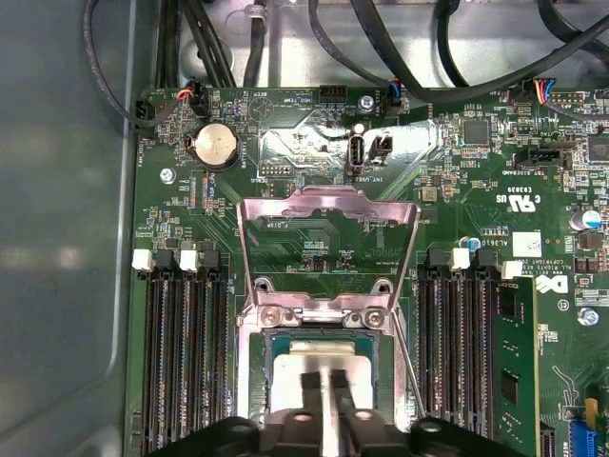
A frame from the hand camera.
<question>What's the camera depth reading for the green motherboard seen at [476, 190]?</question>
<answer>Approximately 17.6 centimetres</answer>
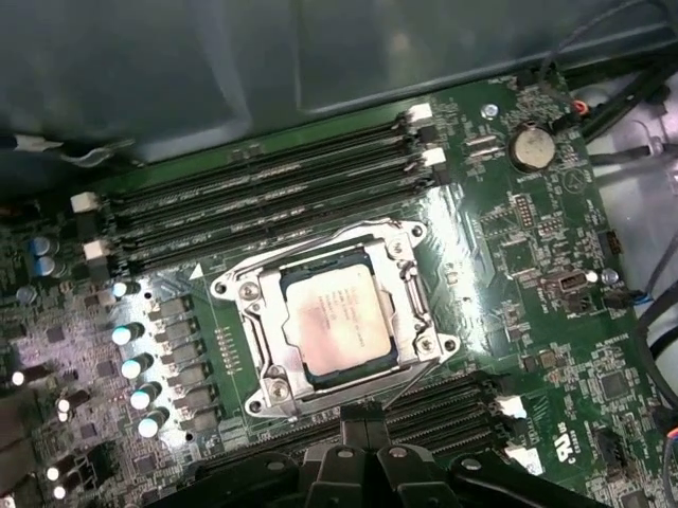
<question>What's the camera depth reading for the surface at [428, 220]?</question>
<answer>Approximately 20.0 centimetres</answer>
